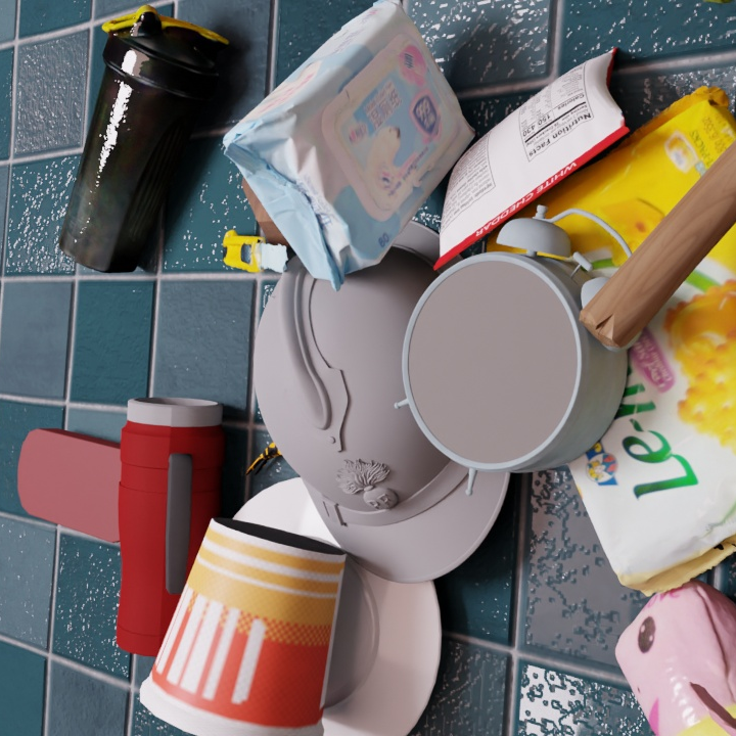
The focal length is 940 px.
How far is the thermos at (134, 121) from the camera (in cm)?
80.7
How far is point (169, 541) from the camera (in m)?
0.71
